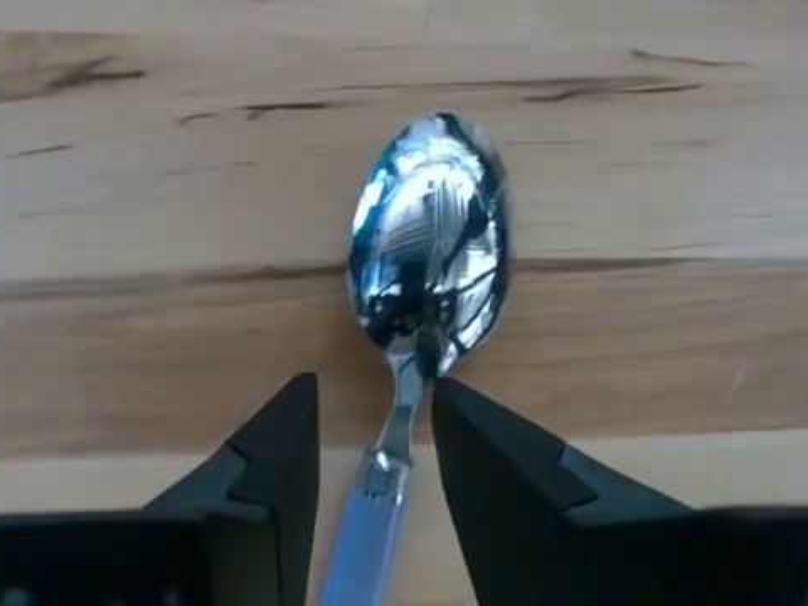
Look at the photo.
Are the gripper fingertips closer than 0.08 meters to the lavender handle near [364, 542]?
Yes.
